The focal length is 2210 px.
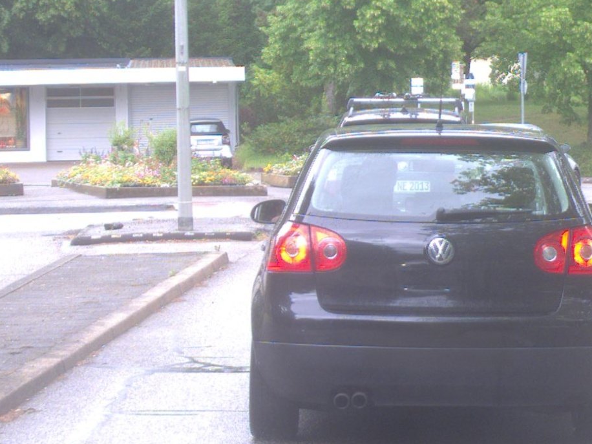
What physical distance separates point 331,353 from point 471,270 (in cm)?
70

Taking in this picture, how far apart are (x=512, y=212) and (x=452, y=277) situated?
0.62m

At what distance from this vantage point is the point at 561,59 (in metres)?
69.3

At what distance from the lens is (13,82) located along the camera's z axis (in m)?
72.7

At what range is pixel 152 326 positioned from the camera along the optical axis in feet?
52.0

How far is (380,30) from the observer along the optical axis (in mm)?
64063

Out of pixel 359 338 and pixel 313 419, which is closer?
pixel 359 338

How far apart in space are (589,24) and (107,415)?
57863mm

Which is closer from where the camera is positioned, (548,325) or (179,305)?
(548,325)

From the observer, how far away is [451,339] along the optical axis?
9461 millimetres

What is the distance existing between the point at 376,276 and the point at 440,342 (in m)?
0.41

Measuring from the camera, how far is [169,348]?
1443 cm

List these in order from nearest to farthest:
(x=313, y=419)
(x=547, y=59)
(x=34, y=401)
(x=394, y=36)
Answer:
(x=313, y=419), (x=34, y=401), (x=394, y=36), (x=547, y=59)

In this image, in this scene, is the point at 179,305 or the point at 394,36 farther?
the point at 394,36

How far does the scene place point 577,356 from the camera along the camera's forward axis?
9481 mm

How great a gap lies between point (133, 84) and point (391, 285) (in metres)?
65.5

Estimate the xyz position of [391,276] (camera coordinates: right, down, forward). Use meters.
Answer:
(0.41, 0.24, 9.58)

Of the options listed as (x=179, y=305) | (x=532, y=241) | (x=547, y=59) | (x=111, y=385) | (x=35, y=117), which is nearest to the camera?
(x=532, y=241)

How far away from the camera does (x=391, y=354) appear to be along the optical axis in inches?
371

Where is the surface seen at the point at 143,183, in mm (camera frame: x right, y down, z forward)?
(-2823, -705, 41215)

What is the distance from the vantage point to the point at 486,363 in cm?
950

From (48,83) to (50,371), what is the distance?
60862 millimetres

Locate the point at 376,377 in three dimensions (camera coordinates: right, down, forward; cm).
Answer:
(35, 66, 955)
